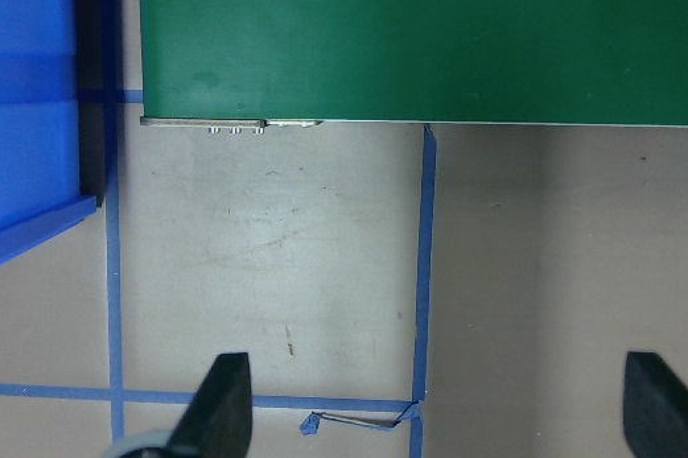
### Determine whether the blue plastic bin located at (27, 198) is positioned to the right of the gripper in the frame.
no

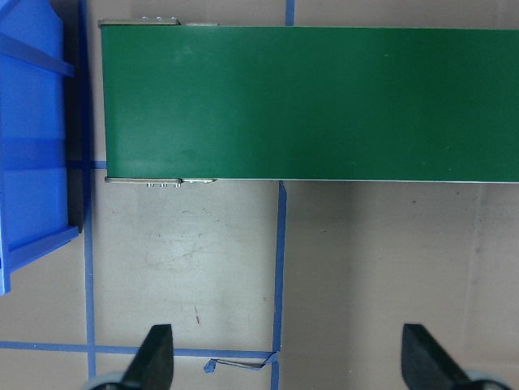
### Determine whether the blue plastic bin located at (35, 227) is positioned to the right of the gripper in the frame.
no

